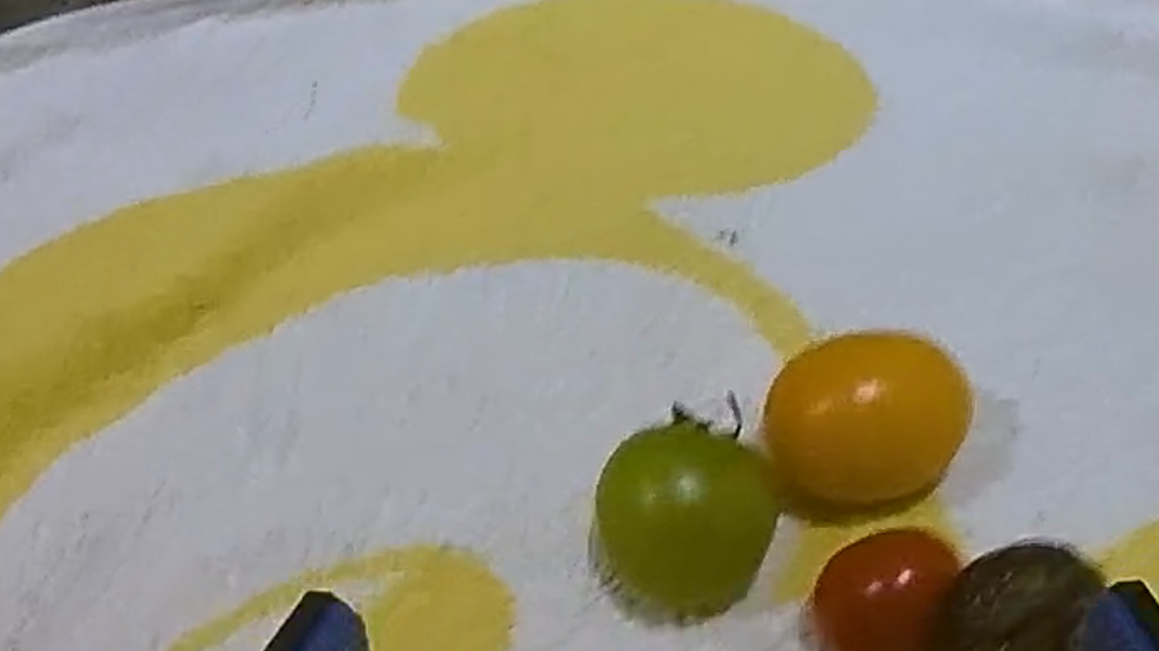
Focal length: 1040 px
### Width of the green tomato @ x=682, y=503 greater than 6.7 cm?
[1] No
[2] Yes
1

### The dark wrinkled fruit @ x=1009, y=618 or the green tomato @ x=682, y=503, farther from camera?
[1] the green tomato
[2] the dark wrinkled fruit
1

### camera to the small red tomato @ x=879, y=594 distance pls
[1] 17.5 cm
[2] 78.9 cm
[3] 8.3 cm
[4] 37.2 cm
1

